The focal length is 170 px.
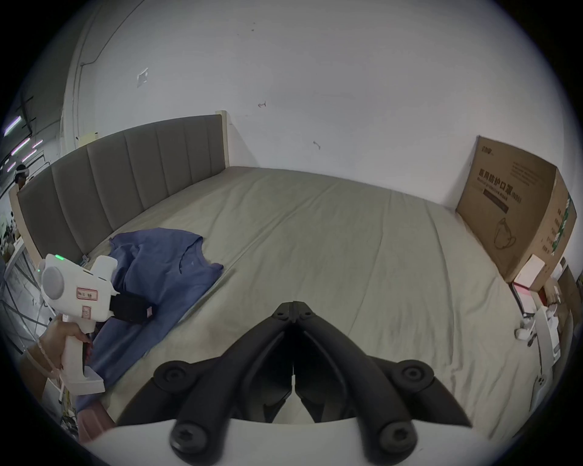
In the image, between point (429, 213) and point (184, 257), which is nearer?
point (184, 257)

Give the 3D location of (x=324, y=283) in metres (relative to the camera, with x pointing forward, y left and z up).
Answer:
(0.326, -0.065, -0.100)

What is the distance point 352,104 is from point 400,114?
0.25 meters

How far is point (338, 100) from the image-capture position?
2.236ft

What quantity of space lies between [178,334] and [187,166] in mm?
796

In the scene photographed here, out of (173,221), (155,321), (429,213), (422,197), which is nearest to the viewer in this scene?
(155,321)

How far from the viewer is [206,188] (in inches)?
28.07

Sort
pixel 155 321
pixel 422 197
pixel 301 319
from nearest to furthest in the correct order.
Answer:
pixel 301 319 < pixel 155 321 < pixel 422 197

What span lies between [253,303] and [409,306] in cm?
30.4

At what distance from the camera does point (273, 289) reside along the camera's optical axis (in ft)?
1.02

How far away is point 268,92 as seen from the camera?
751 millimetres

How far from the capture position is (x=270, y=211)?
551 millimetres

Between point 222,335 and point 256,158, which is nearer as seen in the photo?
point 222,335

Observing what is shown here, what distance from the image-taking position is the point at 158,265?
32.0cm

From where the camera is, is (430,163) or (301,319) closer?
(301,319)

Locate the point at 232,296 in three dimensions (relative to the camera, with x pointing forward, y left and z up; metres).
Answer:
(0.292, 0.109, -0.117)

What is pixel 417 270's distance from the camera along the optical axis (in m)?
0.35

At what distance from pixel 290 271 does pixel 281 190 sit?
1.445 ft

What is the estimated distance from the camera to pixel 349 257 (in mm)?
389

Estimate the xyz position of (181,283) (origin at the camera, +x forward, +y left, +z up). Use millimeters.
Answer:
(300, 227, -103)

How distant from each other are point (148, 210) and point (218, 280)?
533mm

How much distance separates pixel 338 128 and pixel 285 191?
46.4cm

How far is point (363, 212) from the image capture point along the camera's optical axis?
580mm
